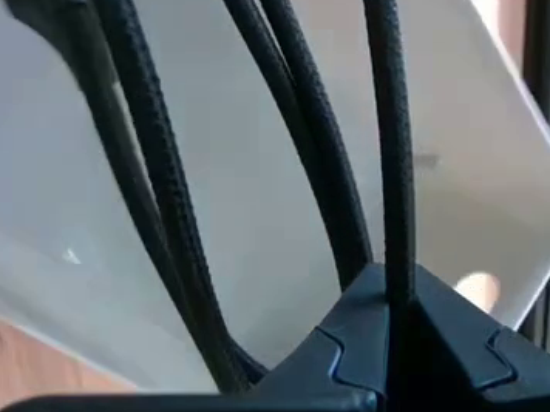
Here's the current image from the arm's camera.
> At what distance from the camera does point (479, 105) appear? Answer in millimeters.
171 mm.
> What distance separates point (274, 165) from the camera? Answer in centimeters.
20.2 cm.
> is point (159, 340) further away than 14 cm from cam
Yep.
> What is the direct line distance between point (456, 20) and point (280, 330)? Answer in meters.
0.141 m.
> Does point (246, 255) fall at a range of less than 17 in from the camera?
Yep.
